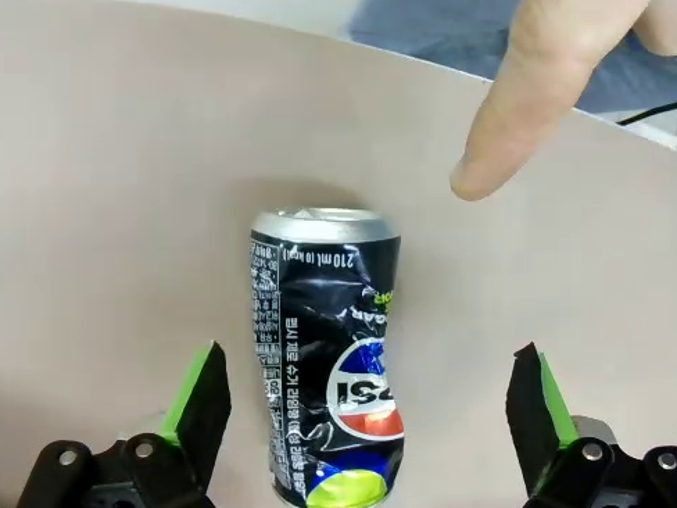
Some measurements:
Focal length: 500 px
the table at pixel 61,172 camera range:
17.6 cm
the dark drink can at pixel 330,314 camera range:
16.2 cm
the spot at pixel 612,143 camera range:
21.4 cm
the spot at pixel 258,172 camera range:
19.0 cm
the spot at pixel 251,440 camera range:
21.3 cm
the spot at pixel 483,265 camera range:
21.5 cm
